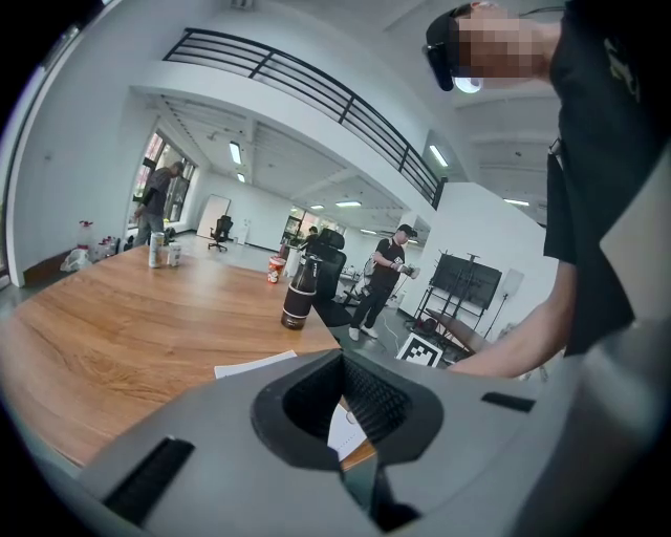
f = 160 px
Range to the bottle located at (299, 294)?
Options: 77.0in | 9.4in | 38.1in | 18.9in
18.9in
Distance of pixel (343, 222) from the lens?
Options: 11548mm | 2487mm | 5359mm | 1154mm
5359mm
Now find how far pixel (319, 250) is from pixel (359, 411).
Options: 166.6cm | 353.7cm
166.6cm
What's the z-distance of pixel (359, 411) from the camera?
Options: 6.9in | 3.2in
3.2in
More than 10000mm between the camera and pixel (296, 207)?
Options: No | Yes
No
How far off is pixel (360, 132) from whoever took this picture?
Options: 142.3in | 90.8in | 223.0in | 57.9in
90.8in
